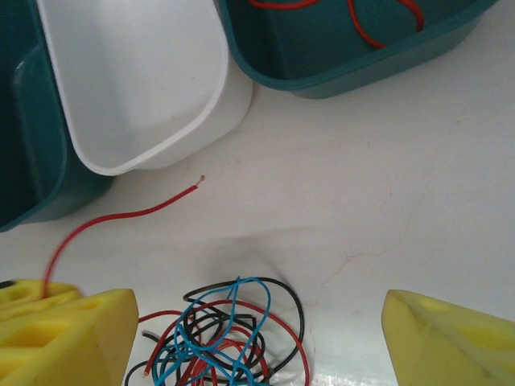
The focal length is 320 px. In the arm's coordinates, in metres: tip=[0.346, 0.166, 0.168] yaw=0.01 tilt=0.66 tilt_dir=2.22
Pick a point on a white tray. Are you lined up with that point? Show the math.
White tray: at (153, 88)
Where the gripper would land if lowered vertically: (347, 248)
Error right in the picture: about -0.186 m
Error up in the picture: about 0.150 m
Picture right, in the arm's axes = (cos(yaw), sin(yaw)) = (cos(0.01), sin(0.01)) = (1.000, 0.010)
Picture up, in the arm's axes = (-sin(yaw), cos(yaw)) = (-0.010, 1.000)
Move = error right * picture right + error up * picture up = -0.186 * (1.000, 0.010) + 0.150 * (-0.010, 1.000) = (-0.188, 0.148) m
Target = tip + move = (0.346, 0.166) + (-0.188, 0.148) = (0.158, 0.314) m
Distance to move = sqrt((-0.188)^2 + 0.148^2) = 0.239 m
Lined up (within 0.02 m)? 0.239 >= 0.02, so no
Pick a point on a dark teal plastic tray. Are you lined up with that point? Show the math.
Dark teal plastic tray: at (308, 52)
Where the gripper would land if lowered vertically: (347, 248)
Error right in the picture: about -0.025 m
Error up in the picture: about 0.150 m
Picture right, in the arm's axes = (cos(yaw), sin(yaw)) = (cos(0.01), sin(0.01)) = (1.000, 0.010)
Picture up, in the arm's axes = (-sin(yaw), cos(yaw)) = (-0.010, 1.000)
Move = error right * picture right + error up * picture up = -0.025 * (1.000, 0.010) + 0.150 * (-0.010, 1.000) = (-0.027, 0.150) m
Target = tip + move = (0.346, 0.166) + (-0.027, 0.150) = (0.319, 0.316) m
Distance to move = sqrt((-0.027)^2 + 0.150^2) = 0.152 m
Lined up (within 0.02 m)? 0.152 >= 0.02, so no
